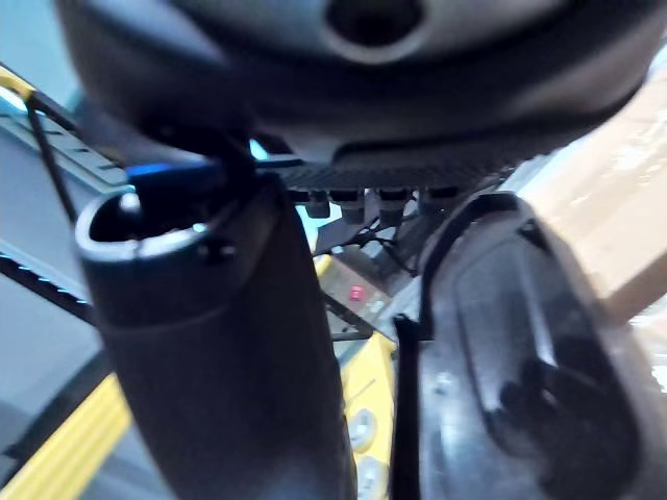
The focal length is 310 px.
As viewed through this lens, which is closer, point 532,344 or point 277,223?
point 277,223

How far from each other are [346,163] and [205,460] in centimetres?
6.5

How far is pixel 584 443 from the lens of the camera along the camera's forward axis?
13.8cm

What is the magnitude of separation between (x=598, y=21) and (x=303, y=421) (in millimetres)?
85

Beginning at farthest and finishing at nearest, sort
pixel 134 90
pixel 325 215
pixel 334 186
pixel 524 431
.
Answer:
pixel 524 431
pixel 325 215
pixel 334 186
pixel 134 90

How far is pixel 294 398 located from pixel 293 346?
0.01 m

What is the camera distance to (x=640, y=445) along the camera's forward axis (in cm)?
11.9

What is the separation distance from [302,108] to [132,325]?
41 mm

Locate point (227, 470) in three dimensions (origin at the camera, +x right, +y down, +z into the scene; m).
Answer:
(-0.023, 0.044, 0.065)

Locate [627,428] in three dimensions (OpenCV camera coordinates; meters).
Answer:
(0.117, 0.070, 0.126)

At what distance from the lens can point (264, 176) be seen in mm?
58

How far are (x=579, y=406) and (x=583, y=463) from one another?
0.02m

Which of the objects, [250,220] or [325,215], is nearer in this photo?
[250,220]

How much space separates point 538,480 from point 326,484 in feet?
0.41

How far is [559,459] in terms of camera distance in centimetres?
14.4

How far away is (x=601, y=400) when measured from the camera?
5.53 inches

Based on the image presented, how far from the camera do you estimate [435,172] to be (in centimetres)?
6.4

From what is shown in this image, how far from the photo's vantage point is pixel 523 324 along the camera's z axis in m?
0.20

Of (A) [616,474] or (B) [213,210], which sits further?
(A) [616,474]

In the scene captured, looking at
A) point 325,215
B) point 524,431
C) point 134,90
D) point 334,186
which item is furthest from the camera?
point 524,431

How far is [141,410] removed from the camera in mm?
56

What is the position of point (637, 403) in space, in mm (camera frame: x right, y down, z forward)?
(124, 62, 130)

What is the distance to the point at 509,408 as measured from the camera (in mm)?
178
